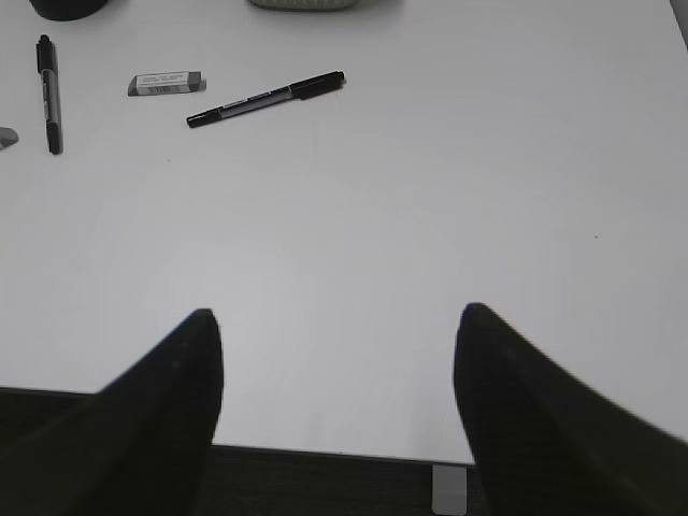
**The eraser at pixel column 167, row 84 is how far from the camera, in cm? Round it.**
45

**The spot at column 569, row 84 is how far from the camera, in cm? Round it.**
46

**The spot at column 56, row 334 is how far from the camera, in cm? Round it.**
35

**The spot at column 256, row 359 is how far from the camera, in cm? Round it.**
34

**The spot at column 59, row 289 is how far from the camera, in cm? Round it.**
37

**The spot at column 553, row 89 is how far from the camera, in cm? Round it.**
45

